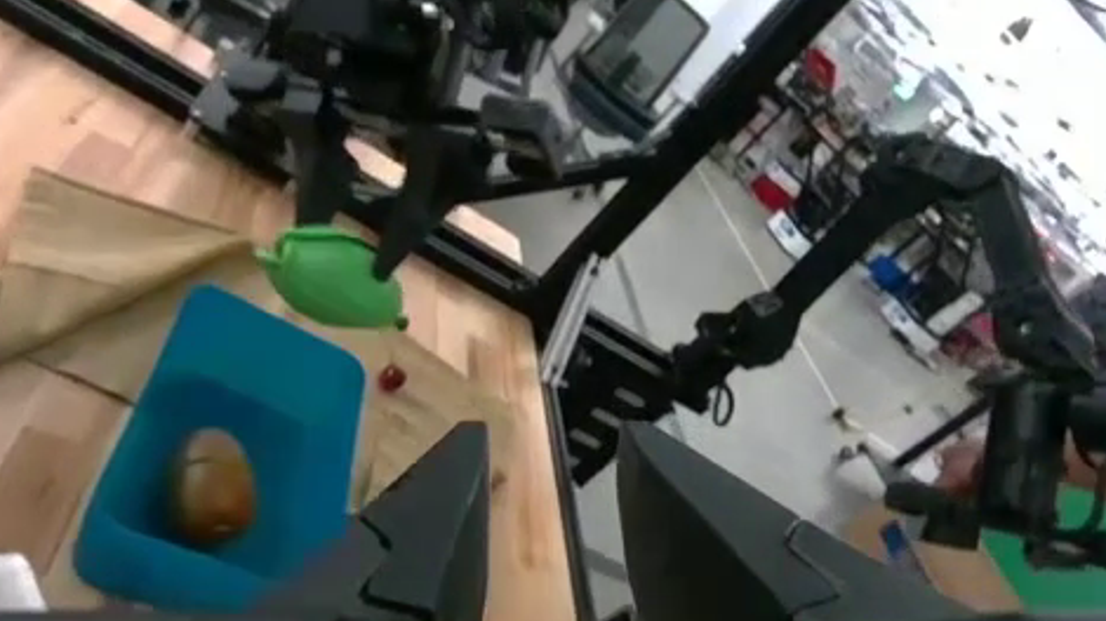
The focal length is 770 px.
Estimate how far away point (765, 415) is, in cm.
365.8
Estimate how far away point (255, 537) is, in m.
0.452
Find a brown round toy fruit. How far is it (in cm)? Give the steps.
Location: (217, 483)
Edges: (175, 486), (255, 486)
Size in pixels = 255 - 175 = 80 px
Actual size ≈ 4.1 cm
Depth = focal length × actual size / size in pixels = 770 × 4.1 / 80 = 39.5 cm
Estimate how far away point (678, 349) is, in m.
1.012
